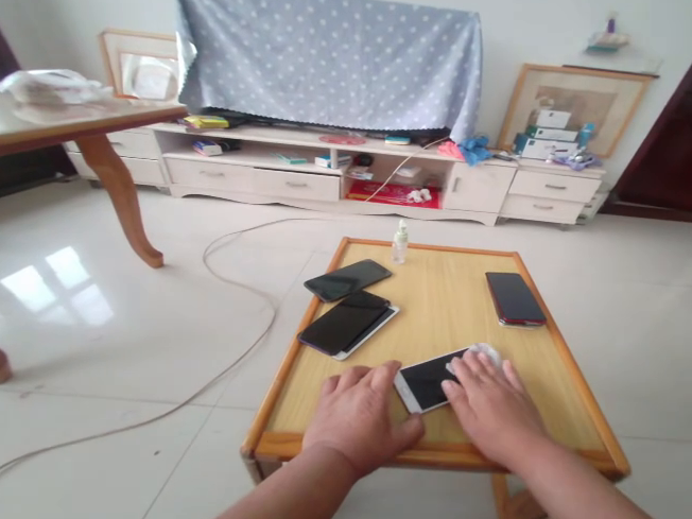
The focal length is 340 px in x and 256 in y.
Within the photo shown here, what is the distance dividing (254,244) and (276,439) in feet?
4.446

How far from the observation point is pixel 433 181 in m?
2.048

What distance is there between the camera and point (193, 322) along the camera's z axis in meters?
1.326

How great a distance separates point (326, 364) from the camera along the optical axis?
1.716ft

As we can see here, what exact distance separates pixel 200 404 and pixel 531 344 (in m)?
0.854

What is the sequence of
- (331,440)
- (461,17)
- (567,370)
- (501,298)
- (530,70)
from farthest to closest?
1. (530,70)
2. (461,17)
3. (501,298)
4. (567,370)
5. (331,440)

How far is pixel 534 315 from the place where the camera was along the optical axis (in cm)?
54.8

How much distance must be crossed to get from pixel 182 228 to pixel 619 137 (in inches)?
99.87

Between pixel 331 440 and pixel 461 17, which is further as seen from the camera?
pixel 461 17

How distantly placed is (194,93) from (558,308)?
2.489m

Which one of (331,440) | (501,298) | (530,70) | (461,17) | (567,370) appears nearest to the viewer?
(331,440)

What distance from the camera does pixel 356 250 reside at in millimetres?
769

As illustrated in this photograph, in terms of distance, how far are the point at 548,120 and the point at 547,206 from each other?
0.613 meters

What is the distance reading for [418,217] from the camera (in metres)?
1.906

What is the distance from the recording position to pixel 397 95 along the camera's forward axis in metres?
1.530

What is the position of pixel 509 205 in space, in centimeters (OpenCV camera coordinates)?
(92.2, -39.9, 173.1)

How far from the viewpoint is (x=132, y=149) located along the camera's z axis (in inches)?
80.01

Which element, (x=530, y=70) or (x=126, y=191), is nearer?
(x=126, y=191)

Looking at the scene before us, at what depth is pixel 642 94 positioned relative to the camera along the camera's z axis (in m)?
1.432

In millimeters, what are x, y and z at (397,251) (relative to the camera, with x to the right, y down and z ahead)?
(114, -24, 714)

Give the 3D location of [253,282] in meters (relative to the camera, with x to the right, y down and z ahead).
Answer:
(-0.335, 0.108, 1.426)

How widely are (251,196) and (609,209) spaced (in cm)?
226.3

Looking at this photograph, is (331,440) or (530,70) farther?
(530,70)
